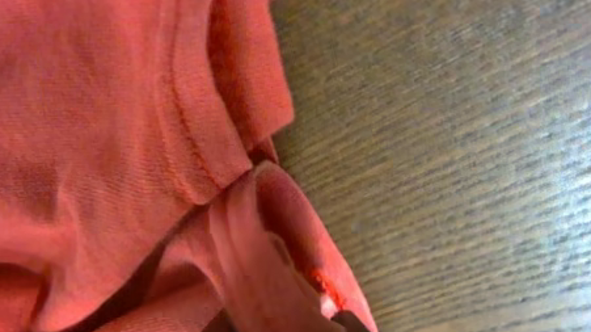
Prompt: How far is the spot at (464, 284) from me, looking through this camera in centimetres? Roughly is fine. Format: JSON
Response: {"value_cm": 11}

Prompt: Estimate how far from the lens the spot at (493, 323) is. Report lengths in centimetres. Roughly is fine. Format: JSON
Response: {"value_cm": 11}

Prompt: Depth-wise, which is further back, the spot at (325, 215) or the spot at (24, 282)? Format: JSON
Response: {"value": "spot at (24, 282)"}

Prompt: is the spot at (358, 295) closer than 5 cm to the camera
Format: JSON
Response: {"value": false}

Prompt: Give me the direct distance from the spot at (24, 282) to the spot at (409, 8). Report lengths in centimetres. Roughly is fine. Format: JSON
Response: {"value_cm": 14}

Prompt: What is the distance between the camera and the spot at (283, 63) in centimetres? Roughly is fine. Format: JSON
Response: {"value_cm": 10}

